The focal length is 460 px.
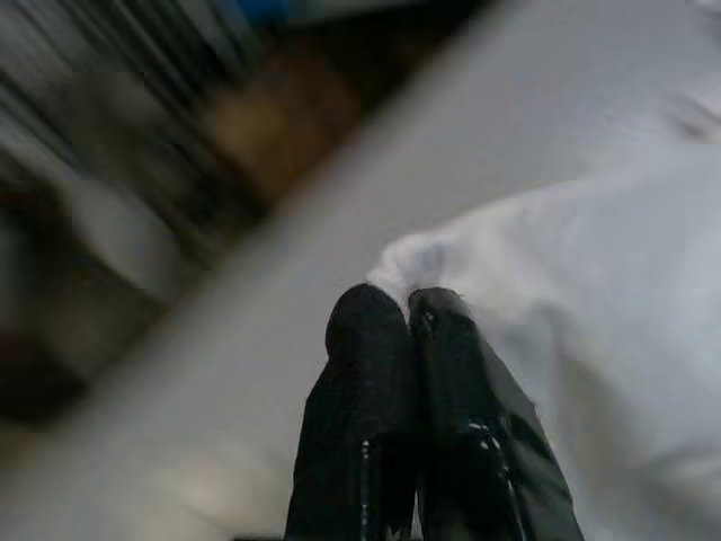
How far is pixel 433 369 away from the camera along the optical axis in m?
0.07

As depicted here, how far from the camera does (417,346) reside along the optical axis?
77 mm

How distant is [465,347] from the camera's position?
0.07 m

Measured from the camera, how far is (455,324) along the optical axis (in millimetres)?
74

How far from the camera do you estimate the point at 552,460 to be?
0.06m

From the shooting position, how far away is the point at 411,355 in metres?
0.08

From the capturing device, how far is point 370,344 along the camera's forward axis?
72 millimetres

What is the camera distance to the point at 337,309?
8.9 cm

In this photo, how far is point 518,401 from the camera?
0.214ft
